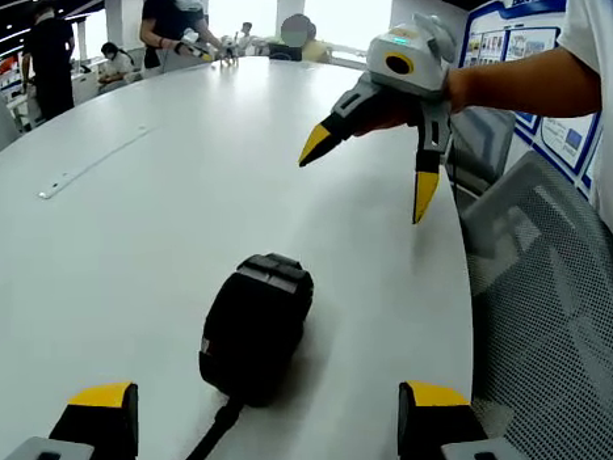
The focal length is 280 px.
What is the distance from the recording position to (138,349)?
0.175m

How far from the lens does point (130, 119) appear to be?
556 millimetres

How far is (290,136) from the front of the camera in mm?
512

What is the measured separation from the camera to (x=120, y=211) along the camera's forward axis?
0.959 ft

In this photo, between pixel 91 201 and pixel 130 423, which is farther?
pixel 91 201

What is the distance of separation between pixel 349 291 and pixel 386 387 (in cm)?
9.5

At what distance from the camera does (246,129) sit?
52.0 centimetres

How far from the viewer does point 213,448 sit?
0.426 feet

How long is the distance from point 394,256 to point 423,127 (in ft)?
0.460

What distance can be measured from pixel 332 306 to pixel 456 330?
0.129 m

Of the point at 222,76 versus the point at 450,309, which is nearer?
the point at 450,309

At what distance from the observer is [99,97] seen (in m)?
0.810

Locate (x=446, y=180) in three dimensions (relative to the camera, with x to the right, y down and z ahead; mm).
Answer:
(269, -100, 477)

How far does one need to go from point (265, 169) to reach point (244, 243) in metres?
0.157

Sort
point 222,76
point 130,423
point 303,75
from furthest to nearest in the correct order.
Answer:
point 303,75, point 222,76, point 130,423

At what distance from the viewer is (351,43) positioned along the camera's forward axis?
4497 millimetres

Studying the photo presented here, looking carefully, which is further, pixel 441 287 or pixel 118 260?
pixel 441 287

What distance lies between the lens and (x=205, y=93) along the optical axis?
0.755m

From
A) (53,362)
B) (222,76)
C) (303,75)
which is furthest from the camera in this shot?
(303,75)

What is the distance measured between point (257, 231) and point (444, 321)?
0.214 meters

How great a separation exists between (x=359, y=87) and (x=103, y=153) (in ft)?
1.510

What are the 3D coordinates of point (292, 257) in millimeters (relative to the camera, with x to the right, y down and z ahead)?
(-14, 27, 272)

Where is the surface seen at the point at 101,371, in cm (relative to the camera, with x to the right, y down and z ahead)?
(-15.9, 10.9, 15.2)
